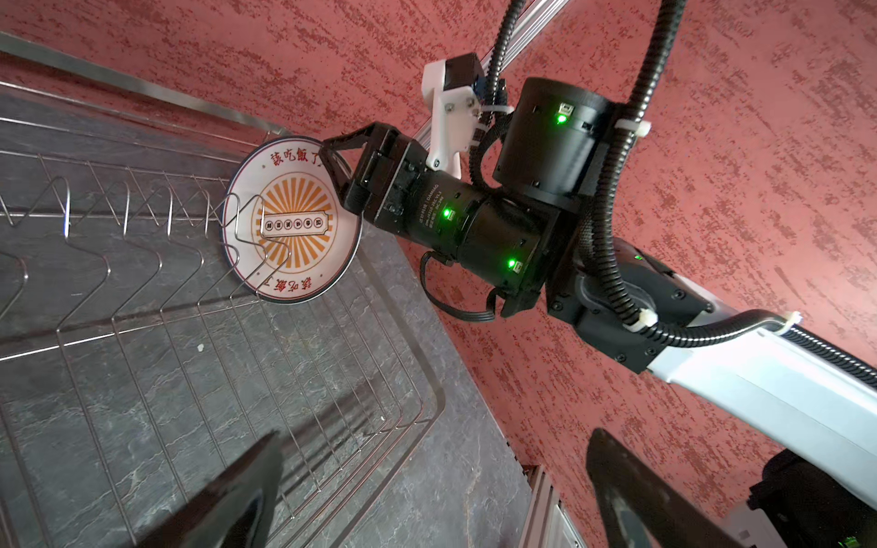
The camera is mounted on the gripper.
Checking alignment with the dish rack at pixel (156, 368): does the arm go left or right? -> left
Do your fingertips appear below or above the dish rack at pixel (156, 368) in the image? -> below
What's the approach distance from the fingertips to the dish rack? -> 0.150 m
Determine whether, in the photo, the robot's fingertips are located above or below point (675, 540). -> above
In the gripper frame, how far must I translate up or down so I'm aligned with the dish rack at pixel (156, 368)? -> 0.105 m down
